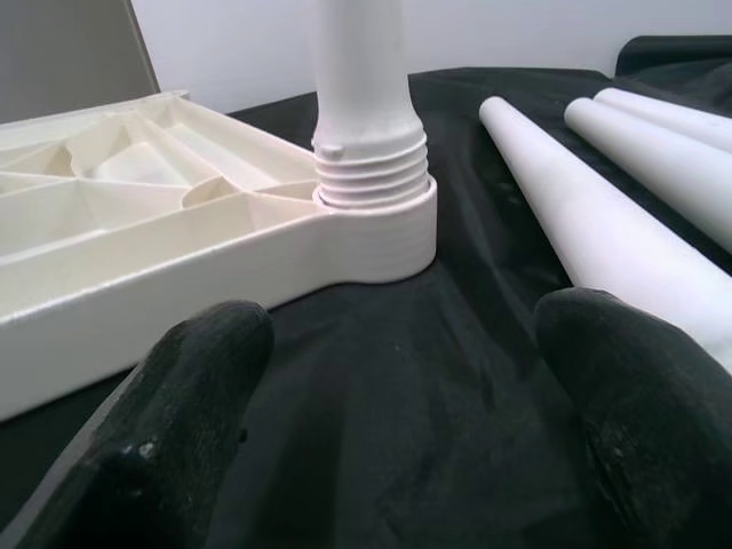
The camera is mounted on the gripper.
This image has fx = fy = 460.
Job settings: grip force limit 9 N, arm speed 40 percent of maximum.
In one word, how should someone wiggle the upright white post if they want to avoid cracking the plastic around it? Gently
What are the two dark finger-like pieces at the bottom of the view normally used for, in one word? Gripping
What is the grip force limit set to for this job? 9 N
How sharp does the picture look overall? Slightly soft and grainy
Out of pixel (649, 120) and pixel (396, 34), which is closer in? pixel (396, 34)
